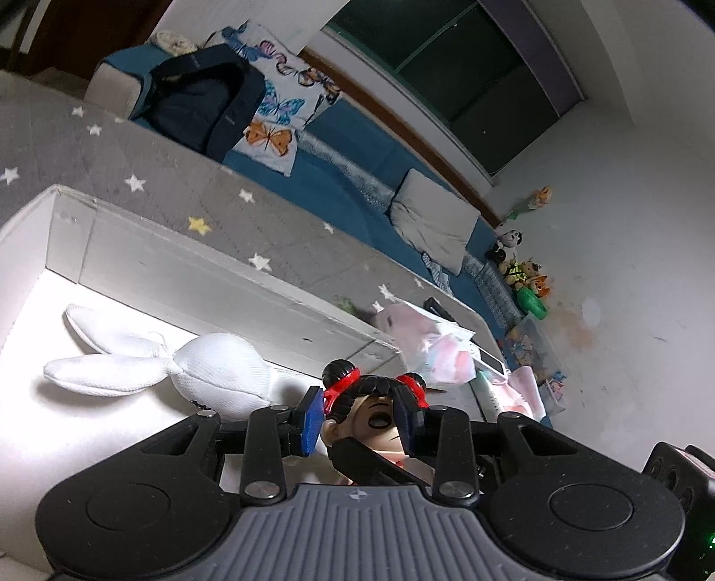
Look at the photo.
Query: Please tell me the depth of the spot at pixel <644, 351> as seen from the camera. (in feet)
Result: 4.8 feet or so.
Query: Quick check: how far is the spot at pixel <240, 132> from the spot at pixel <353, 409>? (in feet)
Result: approx 3.7 feet
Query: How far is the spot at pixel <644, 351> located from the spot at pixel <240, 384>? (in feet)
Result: It's about 7.2 feet.
